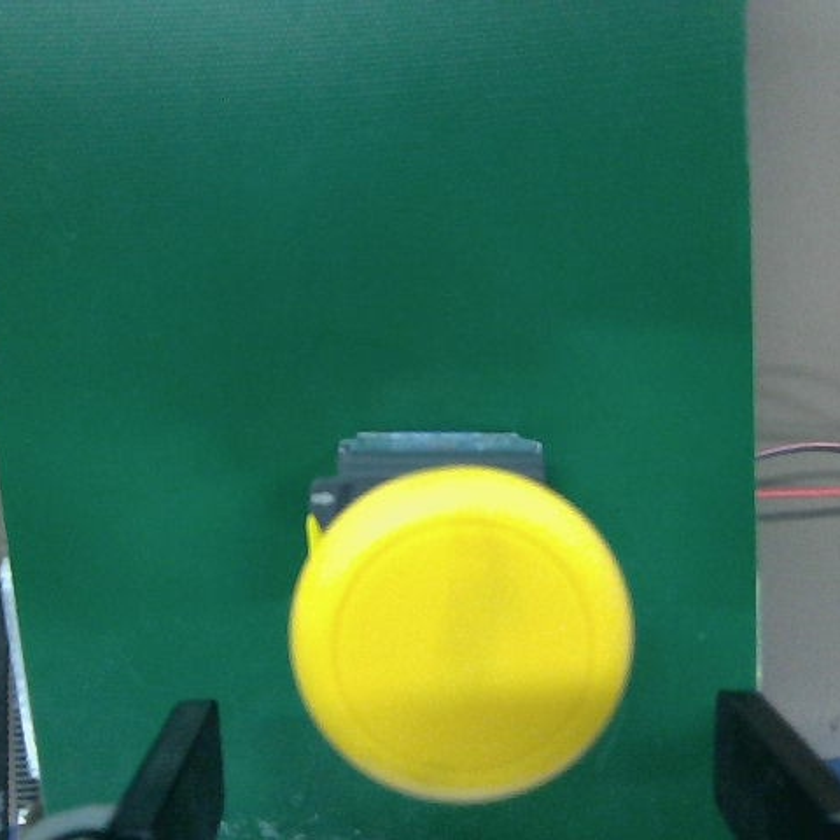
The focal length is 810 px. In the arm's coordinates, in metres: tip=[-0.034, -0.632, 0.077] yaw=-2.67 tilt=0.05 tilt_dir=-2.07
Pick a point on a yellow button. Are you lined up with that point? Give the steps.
Yellow button: at (461, 632)
Where the gripper would land: (462, 712)
Offset right in the image ≈ -0.002 m
Offset up in the image ≈ 0.025 m
Image right, in the arm's axes = (cos(yaw), sin(yaw)) = (cos(-2.67), sin(-2.67)) = (-0.891, -0.454)
Image up, in the arm's axes = (-sin(yaw), cos(yaw)) = (0.454, -0.891)
Move = offset right * image right + offset up * image up = -0.002 * (-0.891, -0.454) + 0.025 * (0.454, -0.891) = (0.013, -0.021) m
New position = tip + move = (-0.034, -0.632) + (0.013, -0.021) = (-0.021, -0.653) m
Distance to move = sqrt(0.013^2 + (-0.021)^2) = 0.025 m
Lined up (within 0.02 m)? 0.025 >= 0.02, so no
